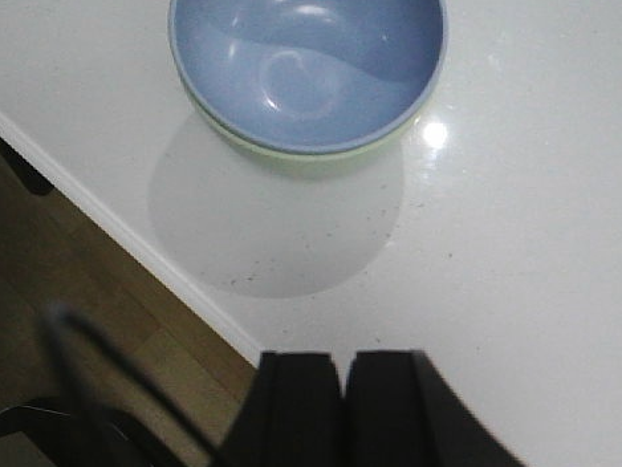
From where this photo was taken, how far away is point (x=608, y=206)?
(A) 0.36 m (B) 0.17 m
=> (A)
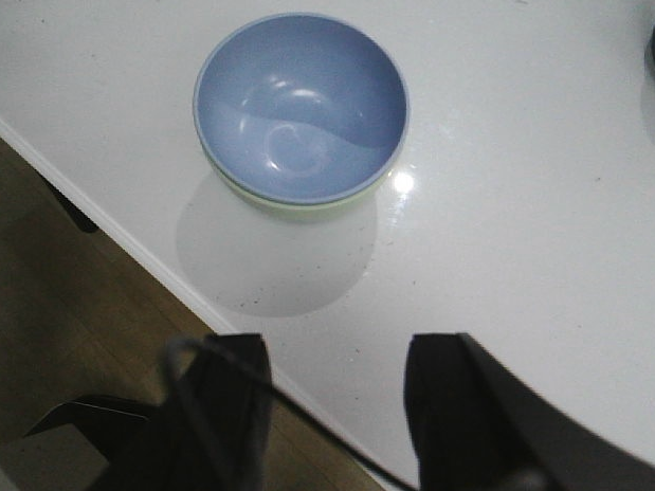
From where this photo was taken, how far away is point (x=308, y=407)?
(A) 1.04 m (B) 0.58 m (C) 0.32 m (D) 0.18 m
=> (C)
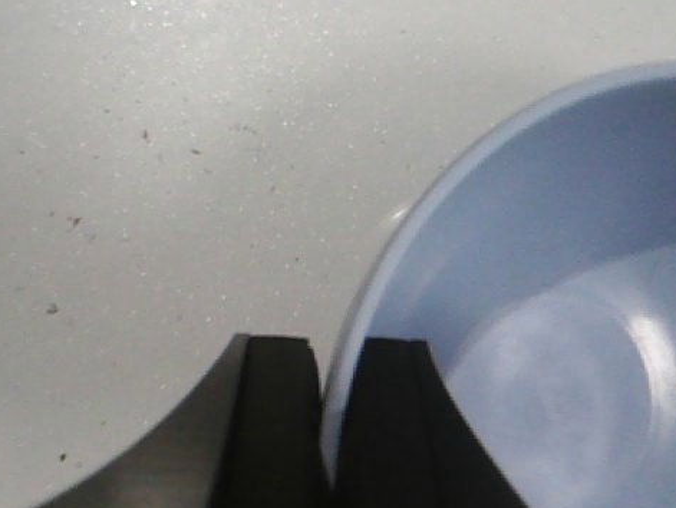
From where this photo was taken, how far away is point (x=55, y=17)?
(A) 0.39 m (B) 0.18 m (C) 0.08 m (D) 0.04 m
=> (B)
